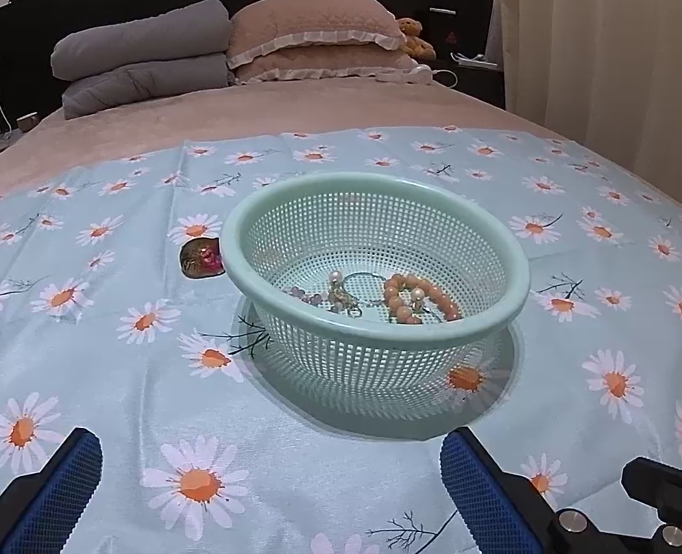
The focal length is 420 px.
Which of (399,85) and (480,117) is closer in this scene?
(480,117)

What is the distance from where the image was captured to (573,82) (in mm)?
1324

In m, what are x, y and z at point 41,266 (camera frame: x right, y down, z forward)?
(-0.318, -0.018, 0.372)

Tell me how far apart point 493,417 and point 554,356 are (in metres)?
0.086

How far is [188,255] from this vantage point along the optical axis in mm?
360

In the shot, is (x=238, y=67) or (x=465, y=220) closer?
(x=465, y=220)

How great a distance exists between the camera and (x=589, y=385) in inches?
10.58

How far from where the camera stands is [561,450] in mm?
230

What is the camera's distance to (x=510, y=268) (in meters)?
0.271

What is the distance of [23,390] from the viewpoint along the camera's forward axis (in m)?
0.233

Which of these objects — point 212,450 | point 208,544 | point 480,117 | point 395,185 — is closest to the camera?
point 208,544

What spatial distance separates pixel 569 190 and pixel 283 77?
1.146 metres

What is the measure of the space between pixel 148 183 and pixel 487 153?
545 mm

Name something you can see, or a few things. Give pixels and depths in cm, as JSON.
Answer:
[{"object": "daisy sheet", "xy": [106, 388], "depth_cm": 24.5}]

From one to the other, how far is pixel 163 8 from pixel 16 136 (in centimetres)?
80.5

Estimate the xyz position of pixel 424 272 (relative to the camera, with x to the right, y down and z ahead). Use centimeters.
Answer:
(7.5, -0.5, 37.2)

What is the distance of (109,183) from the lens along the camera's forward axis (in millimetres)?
567

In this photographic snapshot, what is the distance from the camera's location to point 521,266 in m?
0.264
